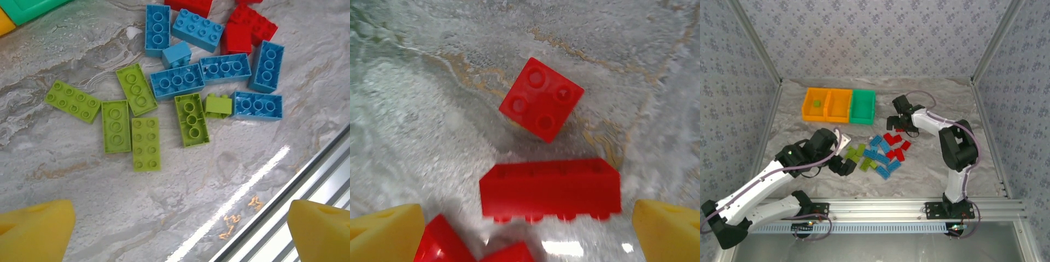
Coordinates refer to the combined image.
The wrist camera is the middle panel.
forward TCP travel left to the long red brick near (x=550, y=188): 0.6 cm
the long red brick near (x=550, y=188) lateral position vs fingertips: 1.0 cm right
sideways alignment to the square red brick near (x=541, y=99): 0.7 cm right
